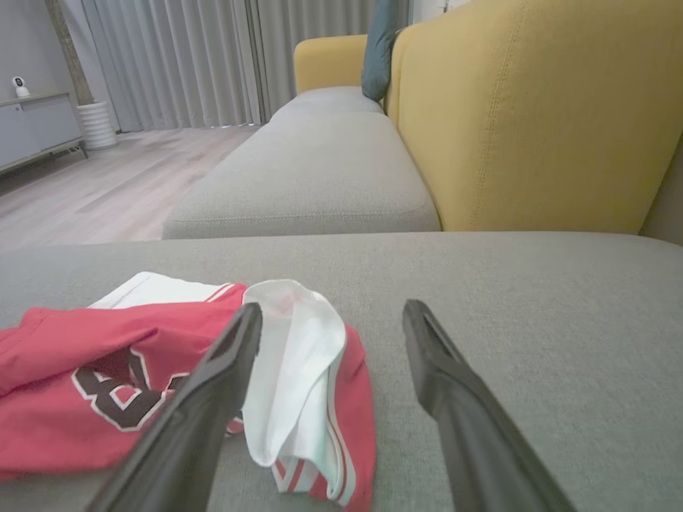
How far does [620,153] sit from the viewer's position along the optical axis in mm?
527

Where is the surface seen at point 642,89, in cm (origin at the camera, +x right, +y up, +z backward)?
(40.5, 22.4, -48.7)

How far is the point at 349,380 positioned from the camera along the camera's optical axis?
22.4 cm

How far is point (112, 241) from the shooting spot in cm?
139.3

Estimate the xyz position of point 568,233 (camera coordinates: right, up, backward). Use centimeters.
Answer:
(31.2, 3.0, -49.4)

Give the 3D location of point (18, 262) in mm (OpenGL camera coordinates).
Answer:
(-470, -7, -480)

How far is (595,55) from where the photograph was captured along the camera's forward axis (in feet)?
1.552

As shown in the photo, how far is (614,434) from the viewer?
216mm

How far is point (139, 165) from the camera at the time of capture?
246.4 cm

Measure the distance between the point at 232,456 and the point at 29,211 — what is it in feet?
7.436

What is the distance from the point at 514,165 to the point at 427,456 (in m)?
0.476

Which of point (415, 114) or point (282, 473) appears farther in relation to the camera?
point (415, 114)

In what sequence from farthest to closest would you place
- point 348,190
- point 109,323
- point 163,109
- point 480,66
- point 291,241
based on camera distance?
point 163,109, point 348,190, point 480,66, point 291,241, point 109,323

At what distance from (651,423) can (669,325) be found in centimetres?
12.4

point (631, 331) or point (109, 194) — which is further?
point (109, 194)

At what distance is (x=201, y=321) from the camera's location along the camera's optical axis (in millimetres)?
253

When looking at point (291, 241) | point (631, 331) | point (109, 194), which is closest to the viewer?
point (631, 331)

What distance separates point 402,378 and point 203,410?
20.9 cm

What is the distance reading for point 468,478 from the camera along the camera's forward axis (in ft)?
0.199

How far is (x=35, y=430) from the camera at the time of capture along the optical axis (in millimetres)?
207

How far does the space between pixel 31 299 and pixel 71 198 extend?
78.51 inches

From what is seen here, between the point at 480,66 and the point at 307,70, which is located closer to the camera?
the point at 480,66

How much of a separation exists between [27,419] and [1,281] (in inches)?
12.62
